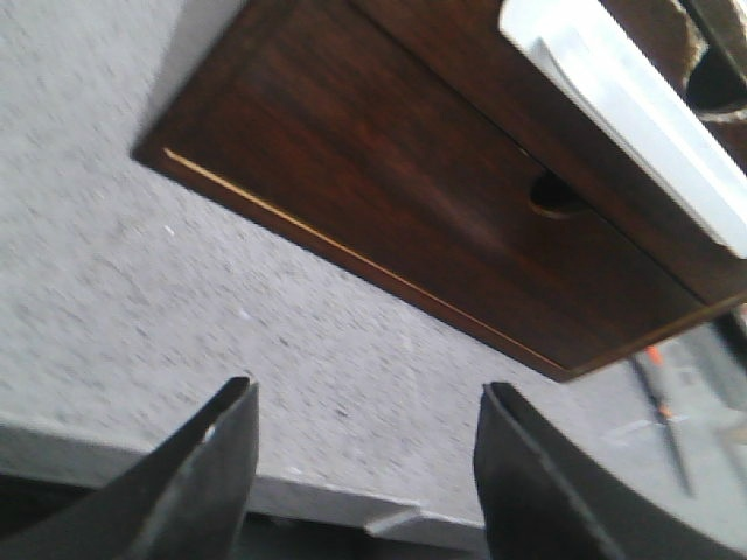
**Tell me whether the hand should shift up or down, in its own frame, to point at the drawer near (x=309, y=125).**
up

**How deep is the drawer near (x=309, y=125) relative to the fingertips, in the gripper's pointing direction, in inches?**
5.9 inches

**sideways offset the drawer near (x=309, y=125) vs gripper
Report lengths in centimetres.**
2.5 centimetres to the left

